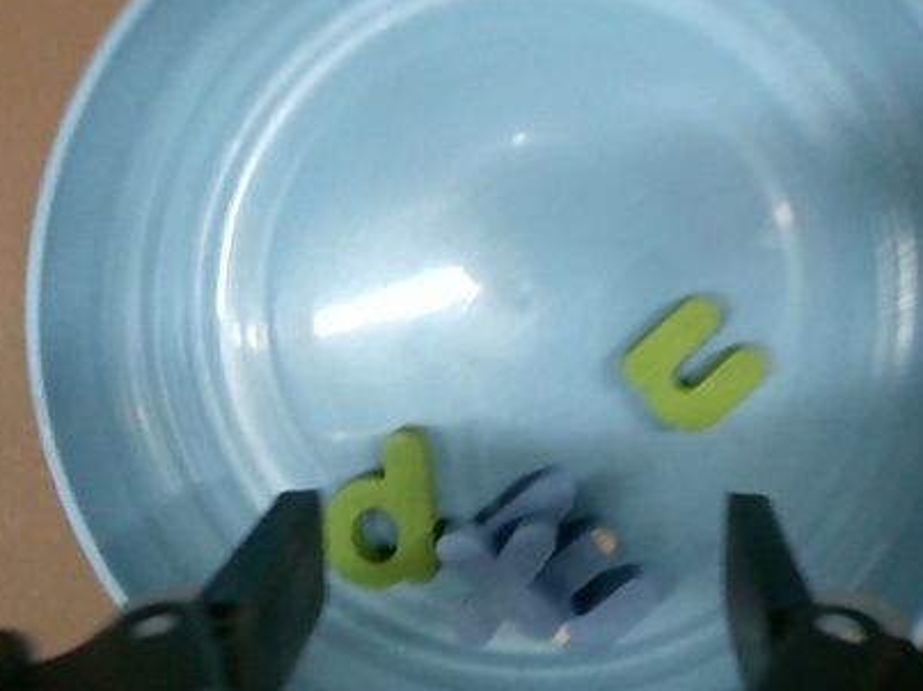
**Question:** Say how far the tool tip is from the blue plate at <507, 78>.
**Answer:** The distance separating the blue plate at <507, 78> from the fingertips is 4 inches.

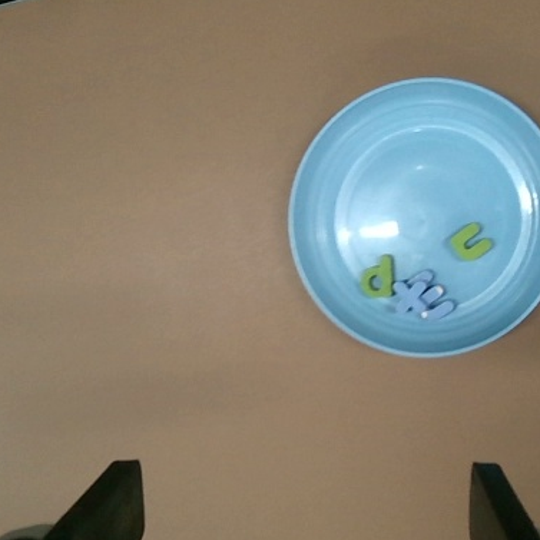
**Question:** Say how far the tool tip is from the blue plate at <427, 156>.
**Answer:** The distance separating the blue plate at <427, 156> from the fingertips is 12 inches.

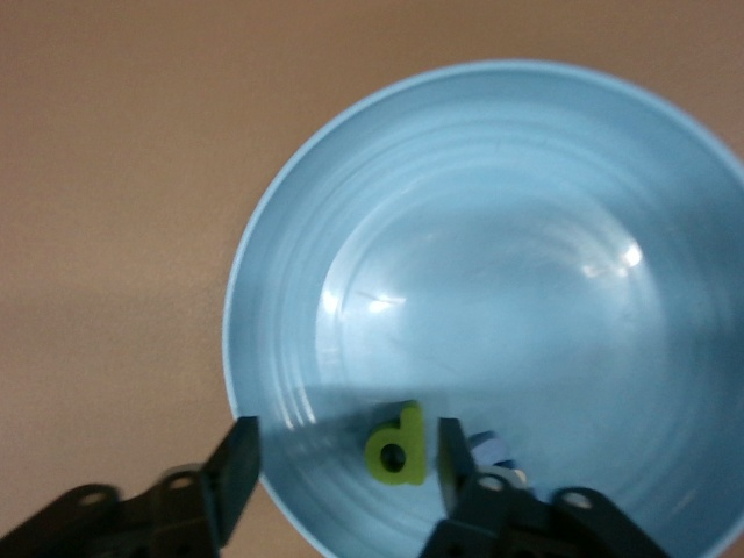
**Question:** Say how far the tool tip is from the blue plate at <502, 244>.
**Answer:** The distance separating the blue plate at <502, 244> from the fingertips is 4 inches.

